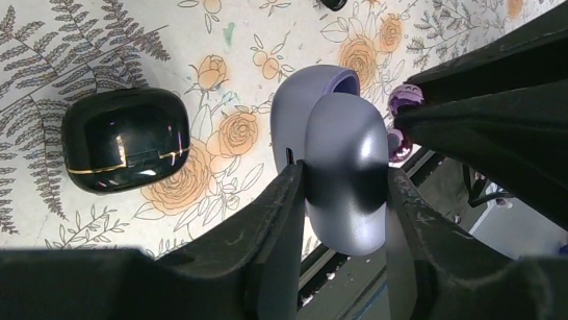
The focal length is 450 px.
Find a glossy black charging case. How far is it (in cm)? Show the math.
Location: (125, 125)
Edge pixels: (119, 91), (133, 187)
Size in pixels = √((133 - 119)² + (187 - 91)²) = 97 px
True size ≈ 4.2 cm
Depth = focal length · true size / size in pixels = 450 · 4.2 / 97 = 19.5 cm
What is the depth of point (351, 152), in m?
0.134
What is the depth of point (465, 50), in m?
0.433
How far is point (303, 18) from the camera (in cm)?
27.9
